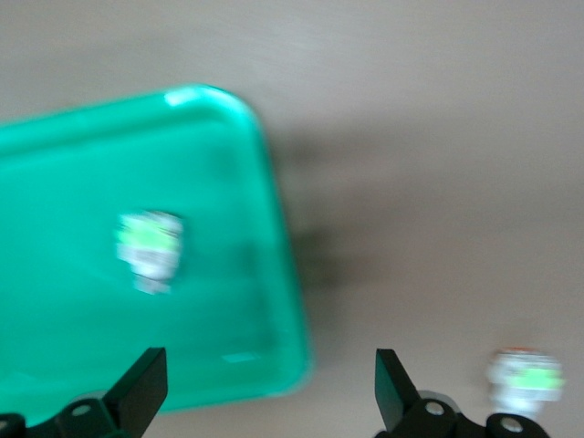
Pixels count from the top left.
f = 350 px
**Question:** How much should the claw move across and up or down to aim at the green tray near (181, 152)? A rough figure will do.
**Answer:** The offset is 8 centimeters to the left and 11 centimeters up.

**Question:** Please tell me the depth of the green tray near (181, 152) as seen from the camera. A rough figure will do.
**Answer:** Approximately 27 centimeters.

